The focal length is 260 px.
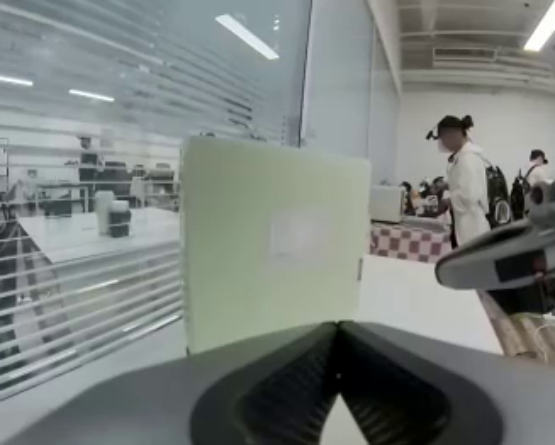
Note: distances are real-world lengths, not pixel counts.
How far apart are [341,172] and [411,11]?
11.998ft

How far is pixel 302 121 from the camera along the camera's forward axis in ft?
2.710

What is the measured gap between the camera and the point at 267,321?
0.279 meters

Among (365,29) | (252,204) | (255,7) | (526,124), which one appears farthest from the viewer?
(526,124)

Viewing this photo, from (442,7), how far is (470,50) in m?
0.690

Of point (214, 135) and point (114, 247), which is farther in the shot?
point (214, 135)

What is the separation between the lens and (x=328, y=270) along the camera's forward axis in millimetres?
320

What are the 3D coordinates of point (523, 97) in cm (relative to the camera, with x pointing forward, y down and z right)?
(247.8, -185.7, 363.7)

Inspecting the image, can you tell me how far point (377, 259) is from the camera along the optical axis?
923mm

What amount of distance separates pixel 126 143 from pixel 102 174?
6.2 centimetres

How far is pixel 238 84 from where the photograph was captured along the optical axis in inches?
22.47

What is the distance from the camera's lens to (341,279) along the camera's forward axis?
33.4 centimetres

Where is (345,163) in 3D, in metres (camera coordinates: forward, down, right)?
(0.310, -0.074, 0.085)

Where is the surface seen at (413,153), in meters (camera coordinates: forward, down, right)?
(3.500, -1.061, 2.083)

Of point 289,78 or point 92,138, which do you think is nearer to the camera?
point 92,138

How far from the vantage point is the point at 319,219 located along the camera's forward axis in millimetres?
301

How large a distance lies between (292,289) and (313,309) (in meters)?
0.045

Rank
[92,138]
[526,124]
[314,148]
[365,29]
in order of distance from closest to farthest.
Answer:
[92,138] < [314,148] < [365,29] < [526,124]

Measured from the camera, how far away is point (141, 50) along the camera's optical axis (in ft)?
1.184

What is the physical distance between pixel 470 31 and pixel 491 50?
0.368 metres

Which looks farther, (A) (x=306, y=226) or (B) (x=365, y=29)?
(B) (x=365, y=29)

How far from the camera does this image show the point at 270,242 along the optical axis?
10.62 inches

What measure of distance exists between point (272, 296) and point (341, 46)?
4.125 ft
